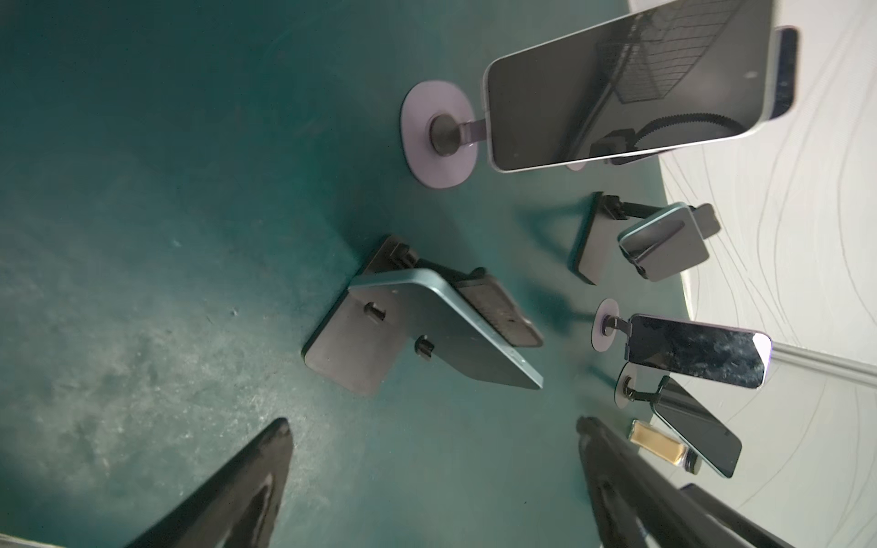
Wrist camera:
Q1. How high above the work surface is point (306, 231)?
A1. It's 0 millimetres up.

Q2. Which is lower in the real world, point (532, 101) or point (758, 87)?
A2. It's point (532, 101).

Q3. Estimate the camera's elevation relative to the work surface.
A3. The camera is at 230 millimetres.

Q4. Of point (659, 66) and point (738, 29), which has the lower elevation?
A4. Point (659, 66) is lower.

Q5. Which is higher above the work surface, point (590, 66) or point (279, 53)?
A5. It's point (590, 66).

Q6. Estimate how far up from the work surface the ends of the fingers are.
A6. The drop is 161 millimetres.

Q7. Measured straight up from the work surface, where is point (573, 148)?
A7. It's 112 millimetres up.

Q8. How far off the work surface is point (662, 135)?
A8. It's 154 millimetres up.

